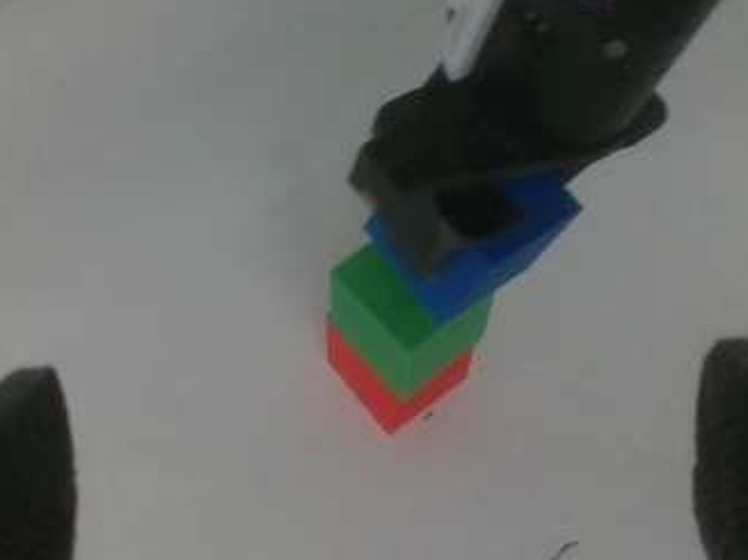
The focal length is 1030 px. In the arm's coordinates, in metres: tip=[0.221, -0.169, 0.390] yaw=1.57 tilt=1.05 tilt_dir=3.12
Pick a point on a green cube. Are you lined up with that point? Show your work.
Green cube: pixel (408, 348)
Spot straight below the gripper: below the picture
Offset right in the picture ≈ 0.022 m
Offset up in the picture ≈ 0.153 m
Picture right, in the arm's axes = (cos(yaw), sin(yaw)) = (cos(1.57), sin(1.57)) = (0.001, 1.000)
Picture up, in the arm's axes = (-sin(yaw), cos(yaw)) = (-1.000, 0.001)
Move = offset right × picture right + offset up × picture up = 0.022 × (0.001, 1.000) + 0.153 × (-1.000, 0.001) = (-0.153, 0.022) m
Target = tip + move = (0.221, -0.169) + (-0.153, 0.022) = (0.068, -0.147) m
Distance to move = √((-0.153)² + 0.022²) = 0.155 m
Lined up (within 0.02 m)? 0.155 ≥ 0.02, so no
